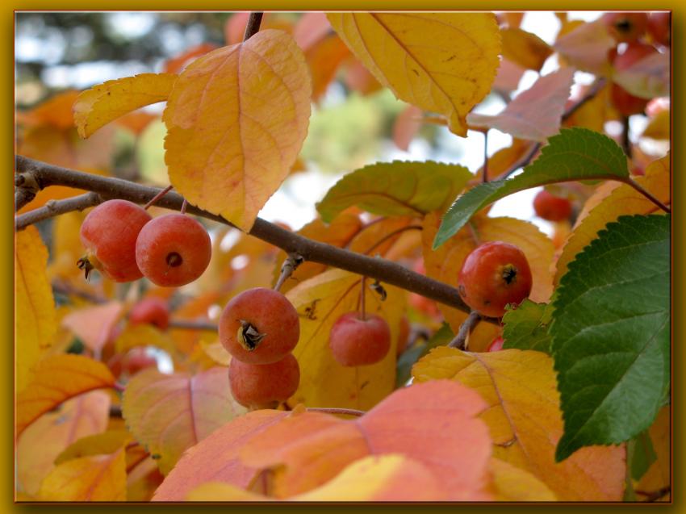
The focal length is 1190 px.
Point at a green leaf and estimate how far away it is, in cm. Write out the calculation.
Position in the image: (612, 334)
Opposite edges: (596, 443), (634, 215)
Span in pixels = √((634 - 596)² + (443 - 215)²) = 231 px
Actual span ≈ 5.8 cm
Distance from the camera = focal length × actual span / span in pixels = 1190 × 5.8 / 231 = 29.9 cm
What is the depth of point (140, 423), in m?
0.399
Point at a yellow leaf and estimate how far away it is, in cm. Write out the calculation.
Position in the image: (529, 420)
Opposite edges: (443, 346), (617, 499)
Span in pixels = √((617 - 443)² + (499 - 346)²) = 232 px
Actual span ≈ 6.0 cm
Distance from the camera = focal length × actual span / span in pixels = 1190 × 6.0 / 232 = 30.8 cm
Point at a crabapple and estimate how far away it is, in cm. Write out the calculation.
Position in the image: (113, 240)
Opposite edges: (106, 277), (119, 200)
Span in pixels = √((119 - 106)² + (277 - 200)²) = 78 px
Actual span ≈ 2.1 cm
Distance from the camera = focal length × actual span / span in pixels = 1190 × 2.1 / 78 = 32.0 cm
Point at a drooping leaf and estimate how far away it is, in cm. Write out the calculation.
Position in the image: (381, 431)
Opposite edges: (240, 453), (487, 431)
Span in pixels = √((487 - 240)² + (453 - 431)²) = 248 px
Actual span ≈ 5.4 cm
Distance from the camera = focal length × actual span / span in pixels = 1190 × 5.4 / 248 = 25.9 cm
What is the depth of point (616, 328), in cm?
30.1
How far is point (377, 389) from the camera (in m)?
0.413
